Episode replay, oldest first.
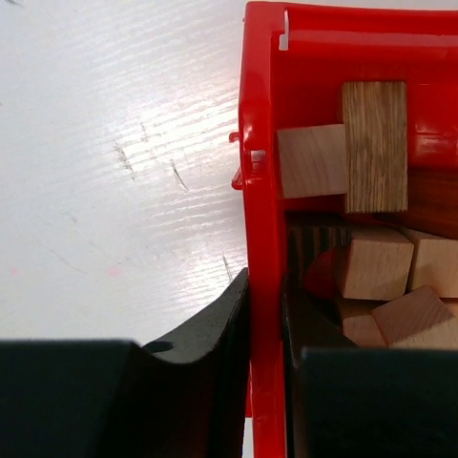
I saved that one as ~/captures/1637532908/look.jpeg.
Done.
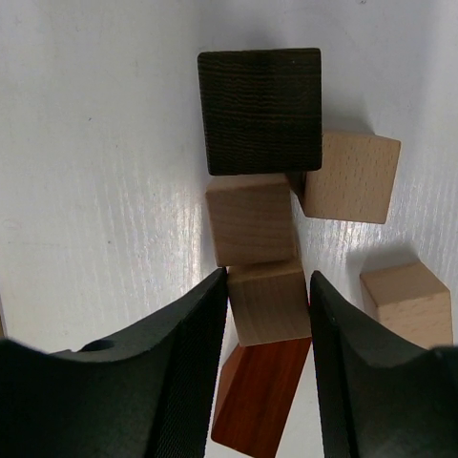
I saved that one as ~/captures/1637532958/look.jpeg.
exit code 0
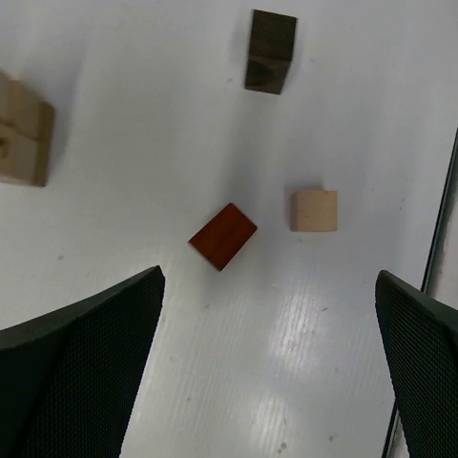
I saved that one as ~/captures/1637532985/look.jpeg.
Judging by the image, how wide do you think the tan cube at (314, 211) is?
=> 3.5 centimetres.
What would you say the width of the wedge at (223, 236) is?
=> 3.0 centimetres.
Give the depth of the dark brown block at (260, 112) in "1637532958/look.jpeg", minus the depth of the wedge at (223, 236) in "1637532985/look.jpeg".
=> -17.5 centimetres.
